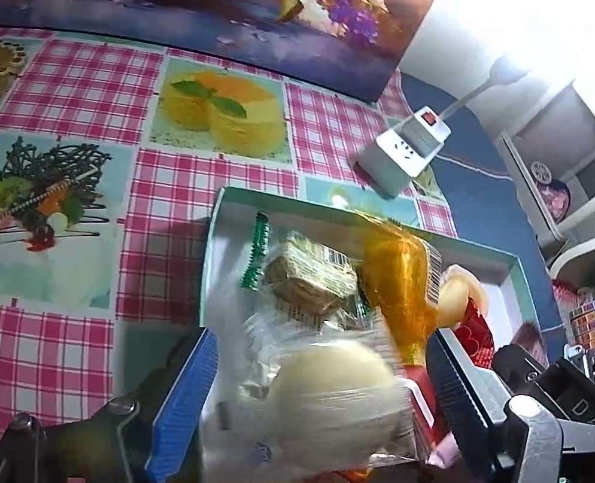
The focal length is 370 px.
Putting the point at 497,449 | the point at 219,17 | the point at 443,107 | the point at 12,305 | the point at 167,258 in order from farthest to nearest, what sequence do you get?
the point at 443,107 → the point at 219,17 → the point at 167,258 → the point at 12,305 → the point at 497,449

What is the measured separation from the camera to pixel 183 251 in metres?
0.215

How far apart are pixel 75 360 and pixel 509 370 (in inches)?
8.63

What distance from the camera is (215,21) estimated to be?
294 millimetres

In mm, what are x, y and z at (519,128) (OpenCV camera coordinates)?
(381, -196, 526)

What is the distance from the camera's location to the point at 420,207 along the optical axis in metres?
0.331

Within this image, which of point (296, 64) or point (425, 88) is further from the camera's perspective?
point (425, 88)

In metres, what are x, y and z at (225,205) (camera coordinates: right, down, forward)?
(-0.044, -0.022, 0.223)

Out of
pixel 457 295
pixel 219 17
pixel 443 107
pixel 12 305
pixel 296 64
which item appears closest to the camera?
pixel 12 305

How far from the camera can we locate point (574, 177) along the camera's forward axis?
677 mm

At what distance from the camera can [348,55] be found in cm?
34.4

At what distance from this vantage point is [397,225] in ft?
0.801

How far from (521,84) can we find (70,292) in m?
0.673

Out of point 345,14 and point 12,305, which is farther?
point 345,14

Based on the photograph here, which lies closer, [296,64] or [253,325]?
[253,325]

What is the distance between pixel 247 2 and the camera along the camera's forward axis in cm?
28.6

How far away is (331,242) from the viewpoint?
10.25 inches

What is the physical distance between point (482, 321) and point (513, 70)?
9.29 inches

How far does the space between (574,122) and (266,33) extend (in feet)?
2.115

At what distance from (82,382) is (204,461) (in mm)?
75

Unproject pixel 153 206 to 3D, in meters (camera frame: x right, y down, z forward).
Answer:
(-0.092, -0.022, 0.220)

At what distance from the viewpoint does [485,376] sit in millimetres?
83
